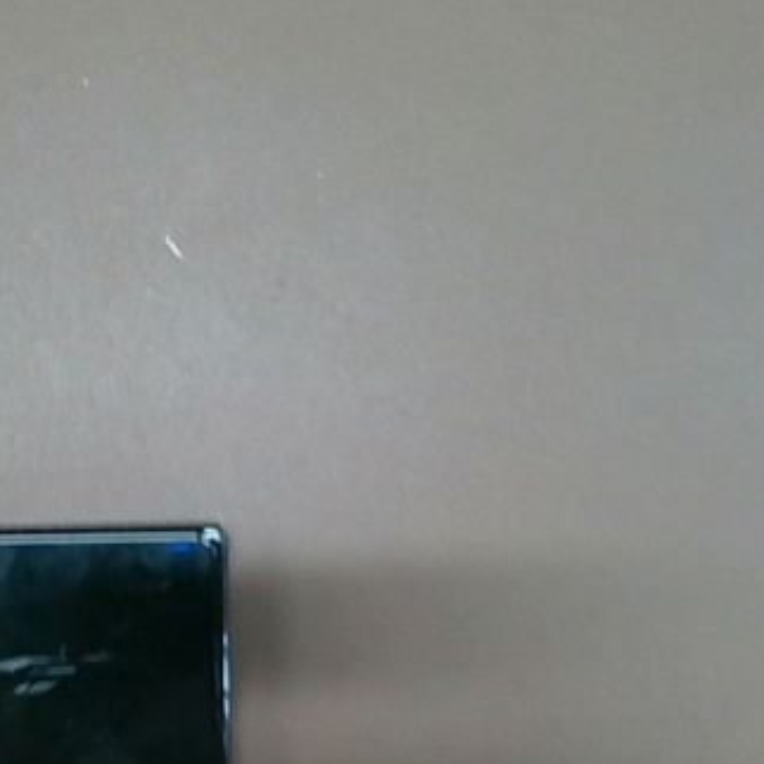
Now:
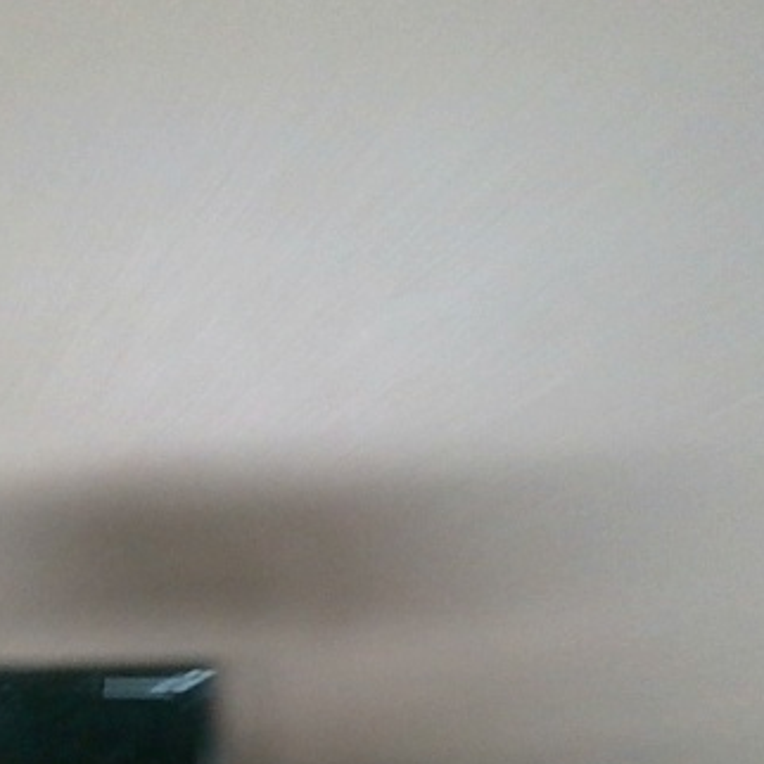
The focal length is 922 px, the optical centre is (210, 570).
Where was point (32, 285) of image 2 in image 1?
out of view
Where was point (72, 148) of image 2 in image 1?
out of view
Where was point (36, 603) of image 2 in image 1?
out of view
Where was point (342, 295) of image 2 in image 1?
out of view
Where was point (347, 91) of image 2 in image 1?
out of view
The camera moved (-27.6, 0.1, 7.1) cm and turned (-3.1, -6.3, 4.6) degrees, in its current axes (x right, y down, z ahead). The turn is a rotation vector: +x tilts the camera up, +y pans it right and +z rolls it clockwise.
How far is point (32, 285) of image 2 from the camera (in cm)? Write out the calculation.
In image 1: out of view, so can't triangulate
Depth by eye ≈ 17.1 cm
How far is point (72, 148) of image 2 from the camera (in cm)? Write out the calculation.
In image 1: out of view, so can't triangulate
Depth by eye ≈ 16.7 cm
